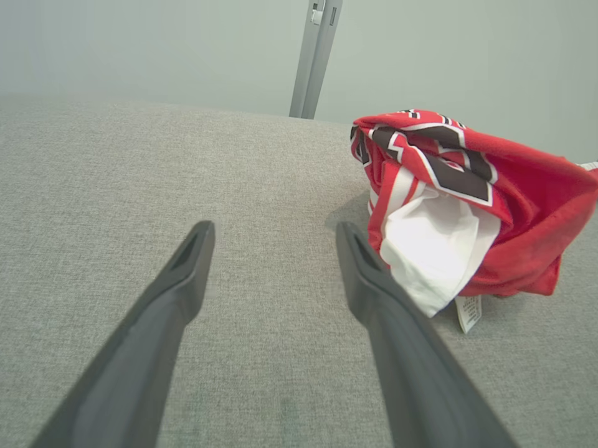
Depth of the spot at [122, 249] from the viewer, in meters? 0.194m
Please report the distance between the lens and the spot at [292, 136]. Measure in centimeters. 37.3cm
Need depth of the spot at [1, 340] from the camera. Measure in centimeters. 13.8cm
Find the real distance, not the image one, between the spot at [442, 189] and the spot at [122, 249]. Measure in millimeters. 198mm
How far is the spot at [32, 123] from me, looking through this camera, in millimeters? 281mm
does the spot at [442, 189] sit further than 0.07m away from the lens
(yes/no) Yes
